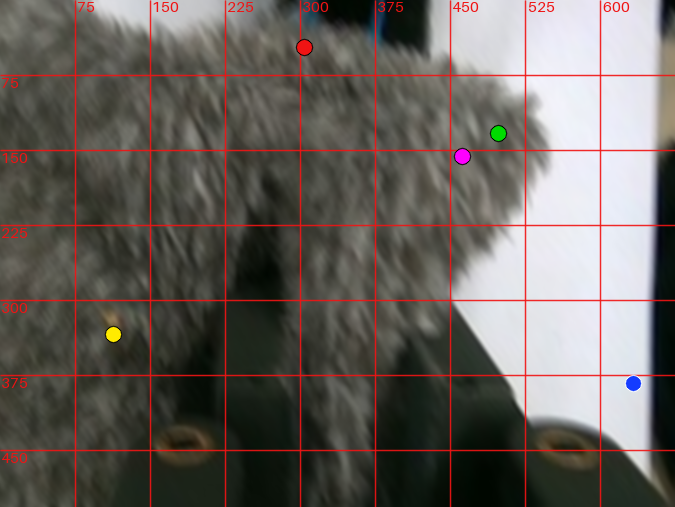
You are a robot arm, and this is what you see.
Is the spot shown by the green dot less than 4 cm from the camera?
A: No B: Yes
A
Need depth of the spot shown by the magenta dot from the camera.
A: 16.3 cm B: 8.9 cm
B
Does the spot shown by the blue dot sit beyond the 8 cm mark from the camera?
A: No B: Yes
B
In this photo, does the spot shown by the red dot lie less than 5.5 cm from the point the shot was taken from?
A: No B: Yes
A
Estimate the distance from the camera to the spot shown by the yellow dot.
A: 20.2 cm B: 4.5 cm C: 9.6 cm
C
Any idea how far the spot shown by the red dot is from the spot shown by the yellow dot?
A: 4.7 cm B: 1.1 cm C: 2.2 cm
A
